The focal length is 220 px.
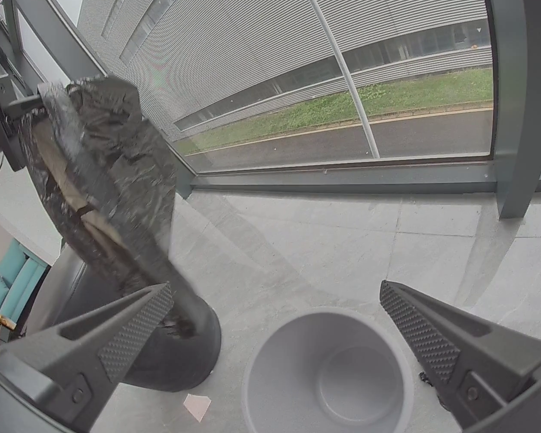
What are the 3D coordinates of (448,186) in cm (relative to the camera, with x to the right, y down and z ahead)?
(46.5, -6.0, 48.4)

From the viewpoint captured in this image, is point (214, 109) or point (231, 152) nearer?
point (214, 109)

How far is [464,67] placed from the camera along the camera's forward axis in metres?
0.309

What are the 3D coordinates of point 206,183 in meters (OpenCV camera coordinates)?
(-0.350, -0.173, 1.190)

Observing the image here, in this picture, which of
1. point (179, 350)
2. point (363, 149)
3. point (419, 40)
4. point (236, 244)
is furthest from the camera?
point (236, 244)

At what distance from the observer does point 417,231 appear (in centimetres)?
51.3

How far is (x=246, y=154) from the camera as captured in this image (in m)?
0.926

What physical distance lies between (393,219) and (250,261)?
47.1 centimetres

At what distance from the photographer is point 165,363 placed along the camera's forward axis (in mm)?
470

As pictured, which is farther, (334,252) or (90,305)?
(334,252)

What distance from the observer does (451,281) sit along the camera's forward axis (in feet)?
1.340

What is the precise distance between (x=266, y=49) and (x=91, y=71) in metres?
0.953

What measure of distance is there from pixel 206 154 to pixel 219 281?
616 mm

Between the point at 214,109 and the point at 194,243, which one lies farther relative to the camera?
the point at 194,243

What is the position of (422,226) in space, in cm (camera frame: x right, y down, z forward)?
(38.9, 3.9, 51.0)

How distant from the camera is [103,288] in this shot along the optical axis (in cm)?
38.6

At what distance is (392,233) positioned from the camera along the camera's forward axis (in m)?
0.552

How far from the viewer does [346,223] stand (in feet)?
2.134

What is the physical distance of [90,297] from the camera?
14.02 inches

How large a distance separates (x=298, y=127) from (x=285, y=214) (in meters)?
0.310

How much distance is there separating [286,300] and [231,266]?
0.268m

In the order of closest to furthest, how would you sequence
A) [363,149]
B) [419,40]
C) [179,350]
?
1. [419,40]
2. [179,350]
3. [363,149]

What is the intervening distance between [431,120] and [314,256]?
1.602ft
